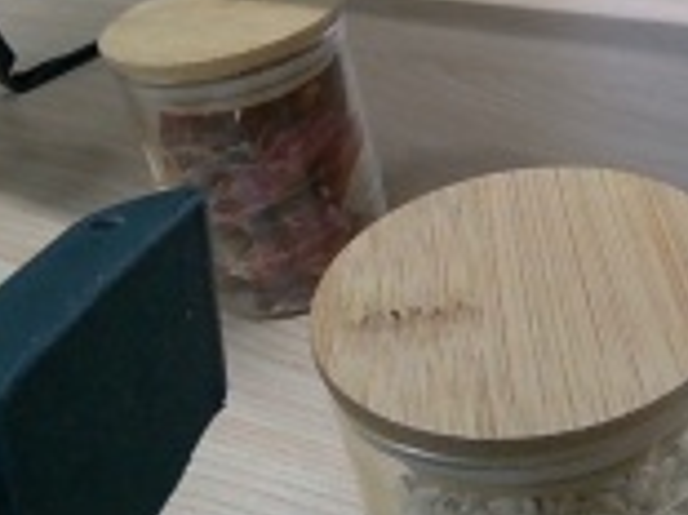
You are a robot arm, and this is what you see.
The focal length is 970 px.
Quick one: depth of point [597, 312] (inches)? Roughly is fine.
5 inches
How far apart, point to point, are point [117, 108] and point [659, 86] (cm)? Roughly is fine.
24 centimetres
